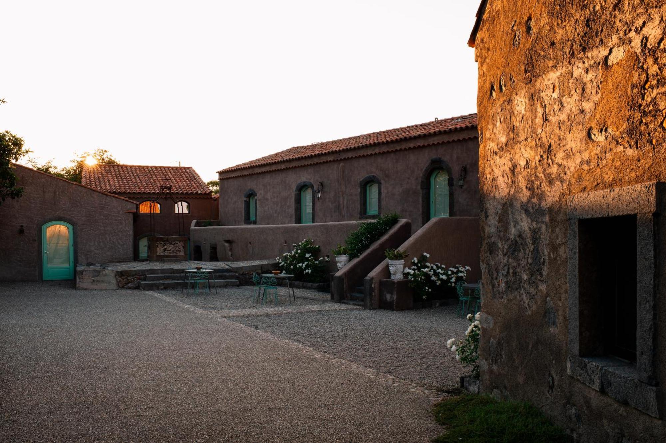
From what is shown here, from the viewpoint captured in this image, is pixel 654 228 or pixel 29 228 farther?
pixel 29 228

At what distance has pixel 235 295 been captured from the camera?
14.5 m

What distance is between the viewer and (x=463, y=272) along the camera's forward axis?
1265 centimetres

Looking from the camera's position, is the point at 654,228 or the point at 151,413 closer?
the point at 654,228

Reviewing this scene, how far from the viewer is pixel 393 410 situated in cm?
498

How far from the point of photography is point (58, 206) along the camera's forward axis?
19938mm

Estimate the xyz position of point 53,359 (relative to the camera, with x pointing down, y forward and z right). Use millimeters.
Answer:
(1687, 7039, -3417)

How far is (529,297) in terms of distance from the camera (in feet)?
14.3

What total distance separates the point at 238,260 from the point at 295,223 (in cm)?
286

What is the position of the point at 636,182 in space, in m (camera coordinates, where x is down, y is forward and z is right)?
(-0.22, 3.20, 1.69)

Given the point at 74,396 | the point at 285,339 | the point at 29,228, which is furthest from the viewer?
the point at 29,228

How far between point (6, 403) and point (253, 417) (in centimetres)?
230

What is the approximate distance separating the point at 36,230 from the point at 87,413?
16.8 m

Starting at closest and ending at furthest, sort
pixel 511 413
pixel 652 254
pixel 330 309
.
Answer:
pixel 652 254 < pixel 511 413 < pixel 330 309

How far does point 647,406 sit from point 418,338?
557 centimetres

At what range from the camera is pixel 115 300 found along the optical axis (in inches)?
532

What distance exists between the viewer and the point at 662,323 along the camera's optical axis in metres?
2.97

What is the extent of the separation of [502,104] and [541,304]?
68.7 inches

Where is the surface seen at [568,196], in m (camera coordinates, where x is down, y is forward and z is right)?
(-0.17, 3.87, 1.58)

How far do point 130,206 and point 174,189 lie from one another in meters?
8.45

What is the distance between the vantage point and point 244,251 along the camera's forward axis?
21.0m

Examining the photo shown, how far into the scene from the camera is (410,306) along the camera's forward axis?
39.0 ft

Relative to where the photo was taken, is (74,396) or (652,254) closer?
(652,254)
